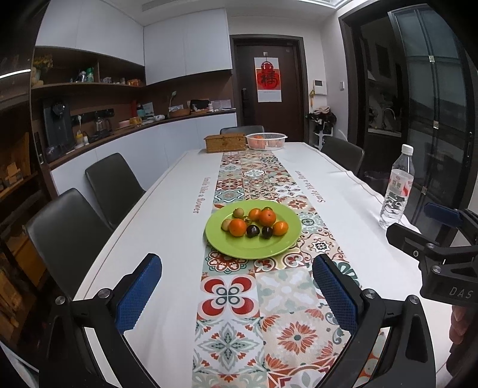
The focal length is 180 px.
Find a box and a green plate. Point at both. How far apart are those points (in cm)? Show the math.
Box: at (231, 142), depth ≈ 110.2 cm
Green plate: at (243, 247), depth ≈ 37.6 cm
Difference in the image plane ≈ 47.3 cm
Depth difference = 110.2 − 37.6 = 72.6 cm
Straight-line distance = √(difference in the image plane² + depth difference²) = √(47.3² + 72.6²) = 86.6 cm
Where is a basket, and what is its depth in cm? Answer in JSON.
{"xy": [259, 142], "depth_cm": 105.6}
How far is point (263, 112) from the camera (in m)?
2.278
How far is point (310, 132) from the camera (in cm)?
222.2
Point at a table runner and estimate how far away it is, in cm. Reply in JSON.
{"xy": [268, 329], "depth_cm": 21.9}
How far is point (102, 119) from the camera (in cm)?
121.7
